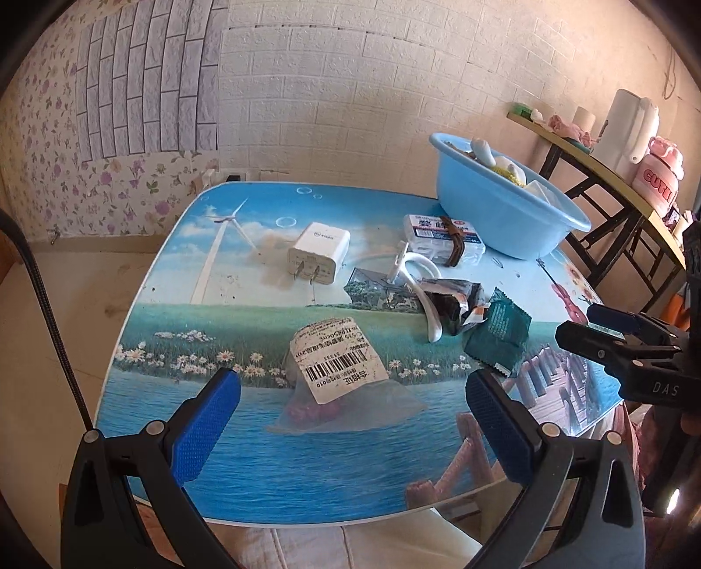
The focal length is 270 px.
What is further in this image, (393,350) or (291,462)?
(393,350)

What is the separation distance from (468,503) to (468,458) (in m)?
0.030

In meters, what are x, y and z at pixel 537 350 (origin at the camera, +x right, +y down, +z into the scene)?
(0.168, 0.053, 0.198)

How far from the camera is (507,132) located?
26.35 inches

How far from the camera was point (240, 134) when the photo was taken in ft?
2.147

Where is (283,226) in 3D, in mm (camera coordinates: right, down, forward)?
(-69, -67, 259)

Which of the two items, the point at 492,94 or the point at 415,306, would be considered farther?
the point at 492,94

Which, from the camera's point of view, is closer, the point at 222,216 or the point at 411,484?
the point at 411,484

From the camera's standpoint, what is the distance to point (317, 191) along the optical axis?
12.82 inches

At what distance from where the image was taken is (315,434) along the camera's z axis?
0.130 m

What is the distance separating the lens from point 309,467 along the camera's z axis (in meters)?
0.116

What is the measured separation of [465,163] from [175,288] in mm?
293

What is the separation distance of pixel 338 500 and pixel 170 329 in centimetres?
15.2

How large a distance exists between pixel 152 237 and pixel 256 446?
1118 mm

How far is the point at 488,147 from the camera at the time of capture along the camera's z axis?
28.8 centimetres

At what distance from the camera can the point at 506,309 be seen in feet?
0.705

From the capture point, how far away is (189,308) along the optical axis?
0.171 m

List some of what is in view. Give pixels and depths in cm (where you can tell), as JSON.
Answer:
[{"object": "white charger", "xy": [318, 256], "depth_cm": 19.4}, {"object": "black-framed folding table", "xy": [614, 184]}, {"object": "white barcode label", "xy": [338, 359], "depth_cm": 12.4}]
